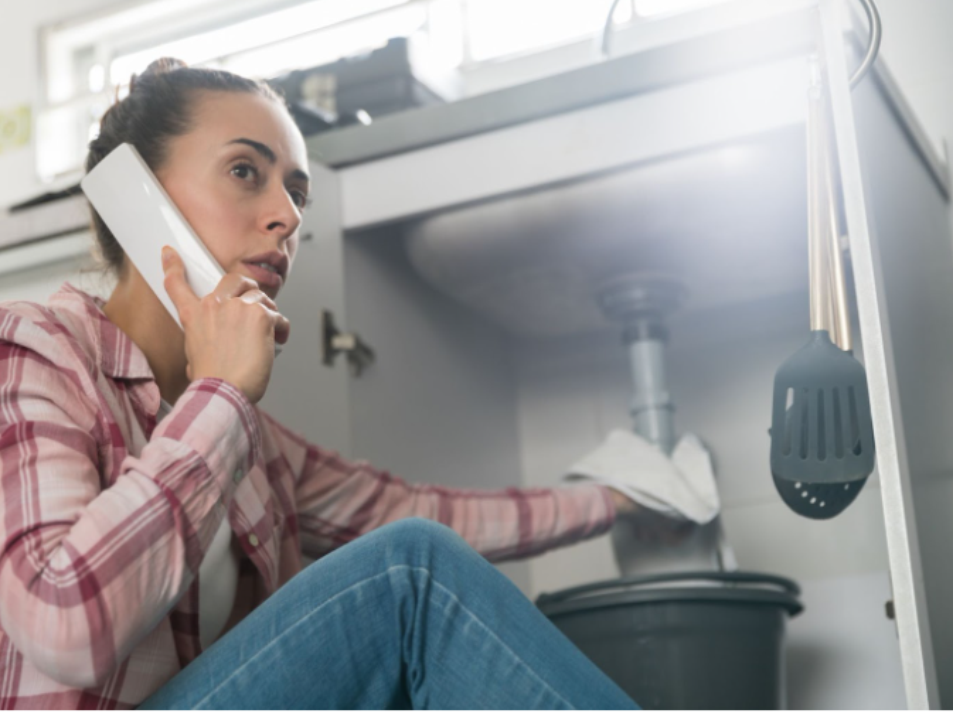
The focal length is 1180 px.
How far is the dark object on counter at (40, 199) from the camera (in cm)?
140.3
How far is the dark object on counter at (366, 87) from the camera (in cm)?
169.8
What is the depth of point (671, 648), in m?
1.332
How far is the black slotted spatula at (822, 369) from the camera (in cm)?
84.0
